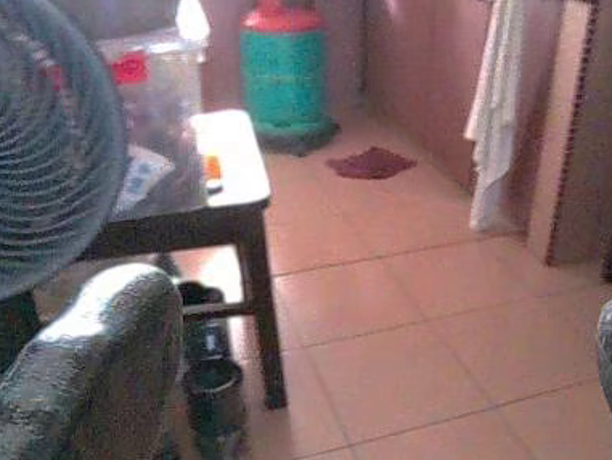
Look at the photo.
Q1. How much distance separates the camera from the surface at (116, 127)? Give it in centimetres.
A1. 51.0 cm

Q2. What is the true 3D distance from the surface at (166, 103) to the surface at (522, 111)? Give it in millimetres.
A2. 950 mm

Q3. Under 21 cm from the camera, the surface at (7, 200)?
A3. no

